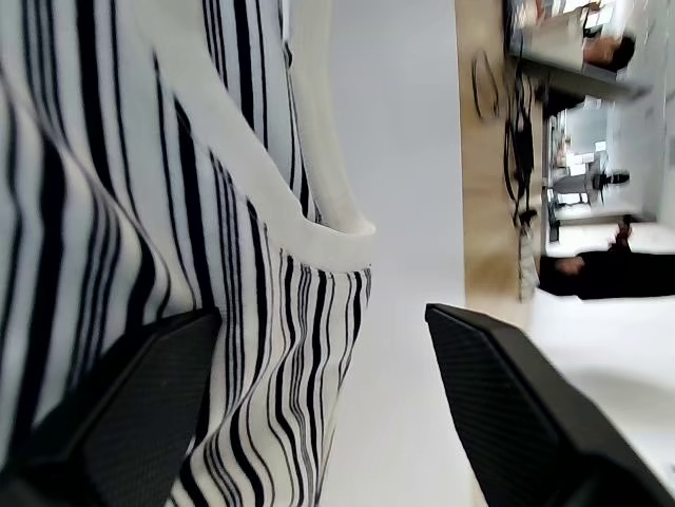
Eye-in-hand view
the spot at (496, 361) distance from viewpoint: 65 mm
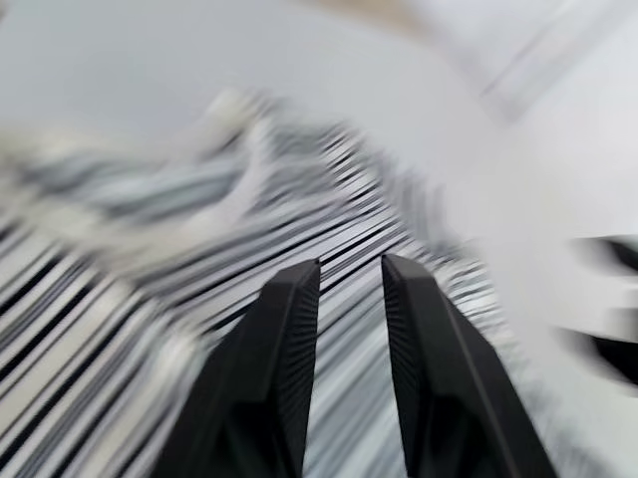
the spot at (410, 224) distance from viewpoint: 290 mm
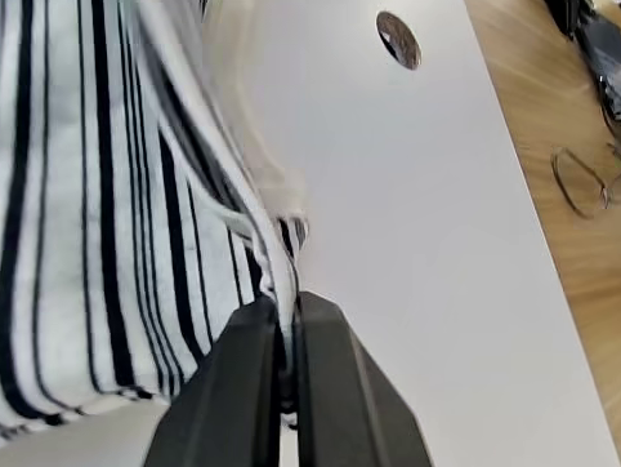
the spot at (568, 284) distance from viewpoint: 346 mm
